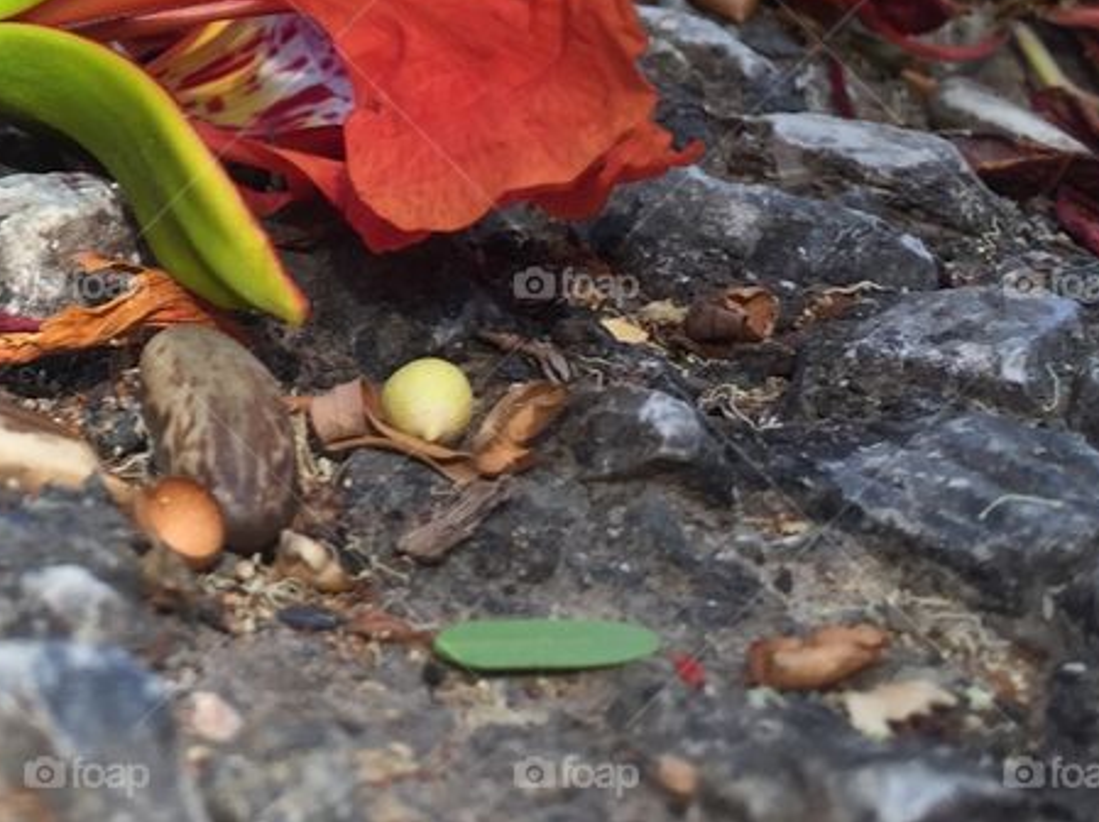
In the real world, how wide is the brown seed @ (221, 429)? approx. 0.4 inches
